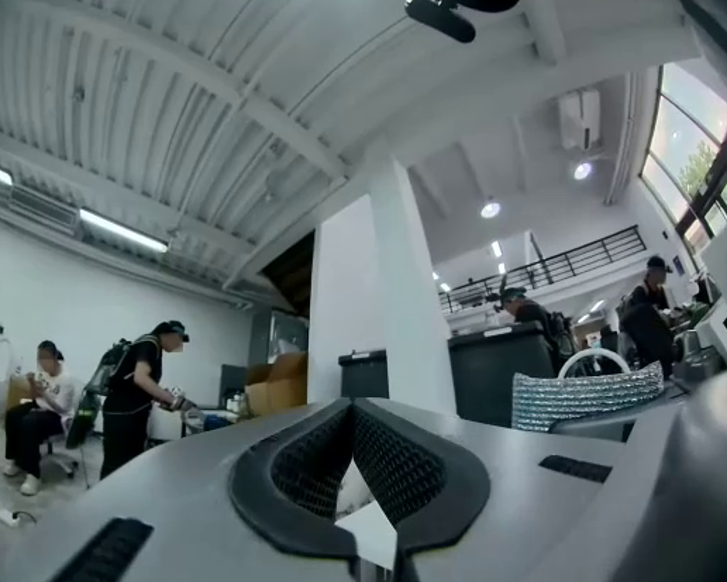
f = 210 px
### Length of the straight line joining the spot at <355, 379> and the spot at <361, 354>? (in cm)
17.7 cm

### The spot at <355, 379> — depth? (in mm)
1306 mm

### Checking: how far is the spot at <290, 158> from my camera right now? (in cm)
161.1 cm

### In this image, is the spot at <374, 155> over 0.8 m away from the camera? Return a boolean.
true

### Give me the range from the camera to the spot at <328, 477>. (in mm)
74 mm

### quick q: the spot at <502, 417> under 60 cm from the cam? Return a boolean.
false

